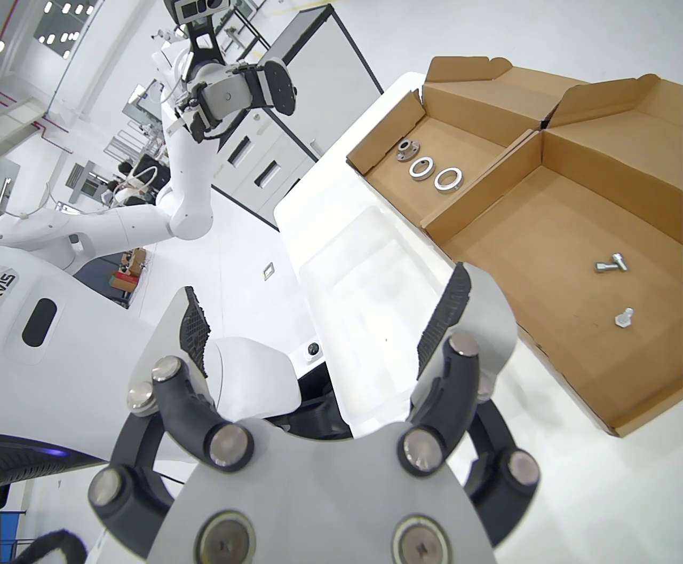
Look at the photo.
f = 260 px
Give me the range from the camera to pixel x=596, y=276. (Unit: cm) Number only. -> 28.2
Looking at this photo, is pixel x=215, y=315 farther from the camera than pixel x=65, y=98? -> no
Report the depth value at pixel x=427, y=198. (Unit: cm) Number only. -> 49.3
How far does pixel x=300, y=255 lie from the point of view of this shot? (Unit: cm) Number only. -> 73.0
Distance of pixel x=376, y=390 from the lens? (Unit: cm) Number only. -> 41.3
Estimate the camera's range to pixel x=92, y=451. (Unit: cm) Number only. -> 32.6
